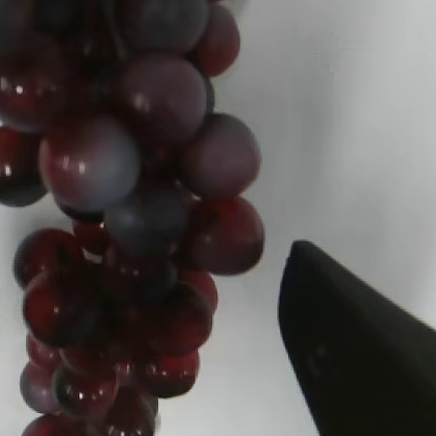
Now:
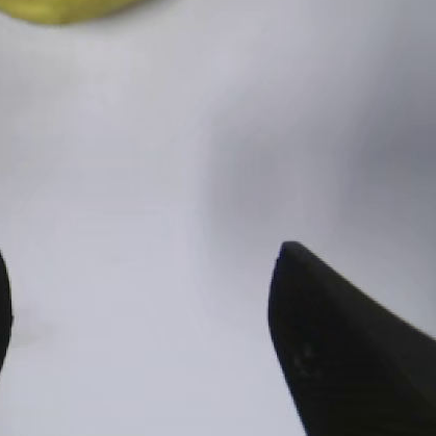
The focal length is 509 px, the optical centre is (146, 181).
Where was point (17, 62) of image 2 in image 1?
out of view
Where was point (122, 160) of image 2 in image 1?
out of view
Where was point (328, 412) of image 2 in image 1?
on the gripper
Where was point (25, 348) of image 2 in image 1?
out of view
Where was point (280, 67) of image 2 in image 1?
out of view
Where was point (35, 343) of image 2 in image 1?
out of view
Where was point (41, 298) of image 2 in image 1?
out of view
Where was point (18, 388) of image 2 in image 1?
out of view
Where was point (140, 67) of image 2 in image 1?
out of view
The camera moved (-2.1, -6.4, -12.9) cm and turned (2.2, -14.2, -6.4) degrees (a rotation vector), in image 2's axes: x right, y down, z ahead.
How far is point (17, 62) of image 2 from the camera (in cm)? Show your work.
Match in image 1: out of view, so can't triangulate
Depth ~ 24.9 cm
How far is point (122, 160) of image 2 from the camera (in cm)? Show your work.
Match in image 1: out of view, so can't triangulate
Depth ~ 25.6 cm
